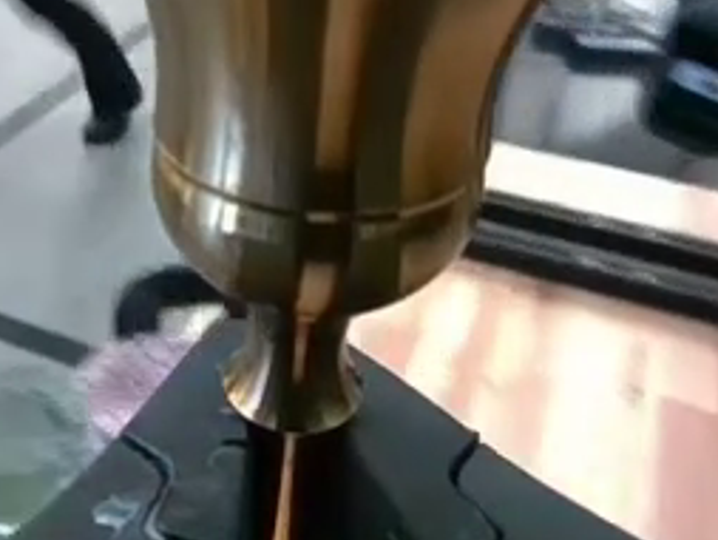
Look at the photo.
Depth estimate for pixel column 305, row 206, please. 7.1 cm
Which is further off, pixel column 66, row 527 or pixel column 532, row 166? Pixel column 532, row 166
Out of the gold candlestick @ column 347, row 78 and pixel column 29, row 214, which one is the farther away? Pixel column 29, row 214
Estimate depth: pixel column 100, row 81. 233.5 cm
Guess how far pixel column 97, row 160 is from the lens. 236.1 cm
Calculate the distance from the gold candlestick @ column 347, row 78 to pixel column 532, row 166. 74.8 cm
